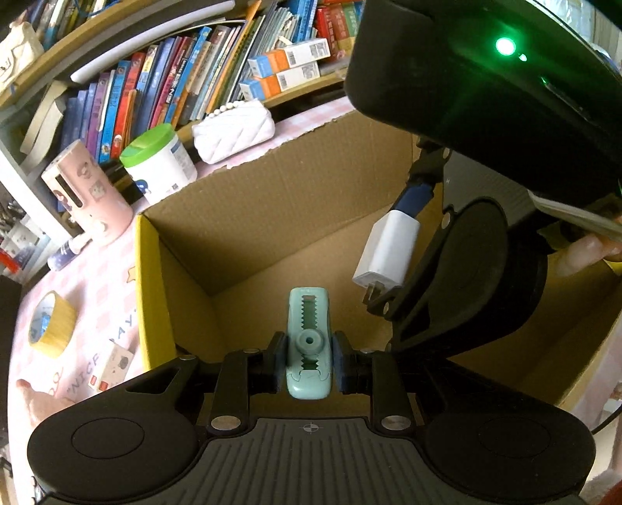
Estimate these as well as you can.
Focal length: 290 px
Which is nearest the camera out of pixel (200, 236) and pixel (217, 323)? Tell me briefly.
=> Pixel (200, 236) is closest.
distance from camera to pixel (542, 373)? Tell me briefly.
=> 16.0 cm or so.
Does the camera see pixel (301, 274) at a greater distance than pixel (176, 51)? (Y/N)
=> N.
